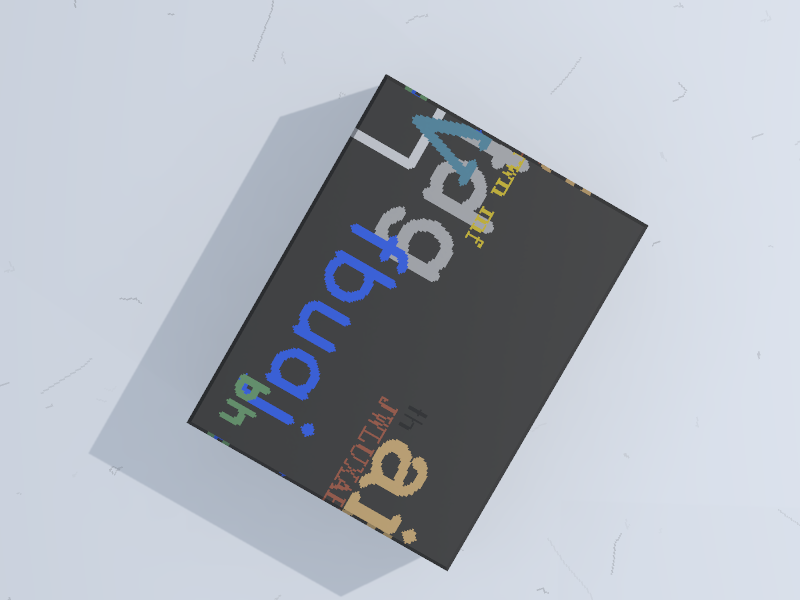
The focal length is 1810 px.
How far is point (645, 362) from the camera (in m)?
0.40
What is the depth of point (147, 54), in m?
0.40
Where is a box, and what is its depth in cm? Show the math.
Position in the image: (417, 323)
Edge pixels: (318, 497), (516, 150)
Apparent size = √((516 − 318)² + (497 − 150)²) = 400 px
Actual size ≈ 8.2 cm
Distance = focal length × actual size ÷ apparent size = 1810 × 8.2 ÷ 400 = 37.1 cm
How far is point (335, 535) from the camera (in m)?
0.40
